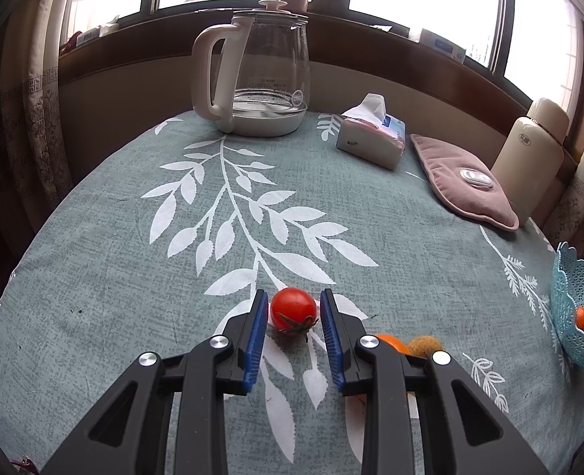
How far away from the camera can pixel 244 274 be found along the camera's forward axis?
15.7cm

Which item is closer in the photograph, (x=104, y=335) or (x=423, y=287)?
(x=104, y=335)

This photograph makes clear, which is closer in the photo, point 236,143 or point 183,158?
point 183,158

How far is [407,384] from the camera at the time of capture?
0.201ft

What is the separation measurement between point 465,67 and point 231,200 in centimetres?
59.7

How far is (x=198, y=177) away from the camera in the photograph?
214 millimetres

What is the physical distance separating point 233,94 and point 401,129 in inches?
9.72

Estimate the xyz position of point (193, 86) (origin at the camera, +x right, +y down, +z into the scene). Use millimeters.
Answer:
(-119, -180, 229)

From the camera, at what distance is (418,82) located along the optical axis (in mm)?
401

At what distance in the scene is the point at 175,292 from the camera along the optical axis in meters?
0.137

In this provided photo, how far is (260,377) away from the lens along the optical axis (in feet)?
0.366

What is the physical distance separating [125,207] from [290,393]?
18.9 cm

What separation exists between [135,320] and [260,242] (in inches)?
4.12

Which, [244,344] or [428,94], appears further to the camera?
[428,94]

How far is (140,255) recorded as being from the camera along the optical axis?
14.7 cm

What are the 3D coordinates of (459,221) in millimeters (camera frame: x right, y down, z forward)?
(201, -19, 239)

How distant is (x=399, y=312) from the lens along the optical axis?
6.00 inches

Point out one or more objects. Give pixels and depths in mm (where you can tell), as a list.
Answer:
- brown kiwi (424, 345): 114 mm
- tissue box (373, 137): 287 mm
- glass kettle (263, 67)
